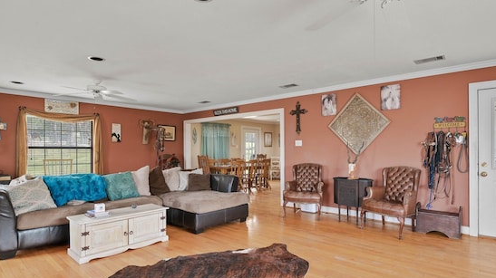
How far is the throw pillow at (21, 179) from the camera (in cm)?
379.6
